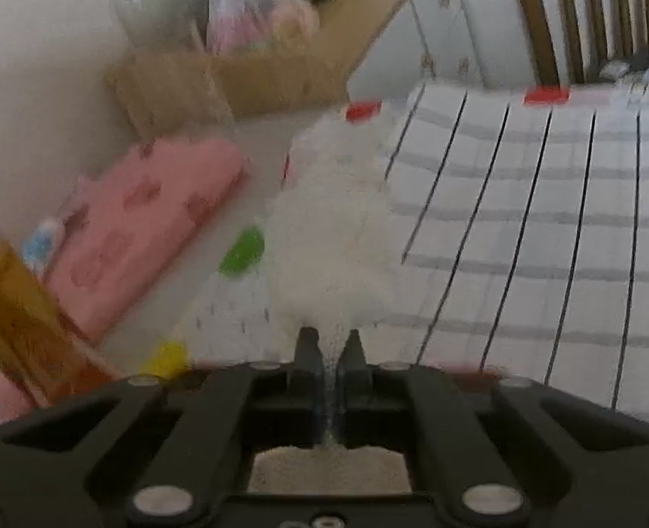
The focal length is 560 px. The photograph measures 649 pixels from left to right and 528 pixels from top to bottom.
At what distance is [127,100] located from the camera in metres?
0.71

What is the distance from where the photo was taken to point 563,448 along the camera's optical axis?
0.221ft

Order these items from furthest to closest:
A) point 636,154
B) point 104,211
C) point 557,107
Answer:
point 104,211 > point 557,107 > point 636,154

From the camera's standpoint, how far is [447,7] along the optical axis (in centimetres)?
92.9

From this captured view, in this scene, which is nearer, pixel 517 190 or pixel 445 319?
pixel 445 319

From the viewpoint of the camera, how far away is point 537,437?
72 millimetres

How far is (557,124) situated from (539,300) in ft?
0.60

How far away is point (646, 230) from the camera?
12.32 inches

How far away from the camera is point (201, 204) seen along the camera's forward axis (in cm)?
50.3

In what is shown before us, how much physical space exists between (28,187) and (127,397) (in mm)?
658

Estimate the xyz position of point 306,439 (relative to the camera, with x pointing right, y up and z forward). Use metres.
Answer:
(-0.003, -0.031, 0.097)

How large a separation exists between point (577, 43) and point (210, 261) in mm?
874

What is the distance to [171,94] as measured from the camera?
659 millimetres

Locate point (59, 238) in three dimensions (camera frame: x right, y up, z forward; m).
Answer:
(-0.300, 0.023, 0.583)

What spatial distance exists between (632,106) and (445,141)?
166 millimetres

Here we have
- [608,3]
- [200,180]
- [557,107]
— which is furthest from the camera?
[608,3]

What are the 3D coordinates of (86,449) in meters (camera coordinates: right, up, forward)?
(-0.032, -0.025, 0.067)

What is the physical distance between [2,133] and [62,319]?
378 millimetres

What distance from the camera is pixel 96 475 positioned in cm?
6.3

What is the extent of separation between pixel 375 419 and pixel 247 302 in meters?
0.32

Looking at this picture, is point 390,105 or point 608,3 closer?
point 390,105

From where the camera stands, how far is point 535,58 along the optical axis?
1003 millimetres

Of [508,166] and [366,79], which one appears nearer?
[508,166]
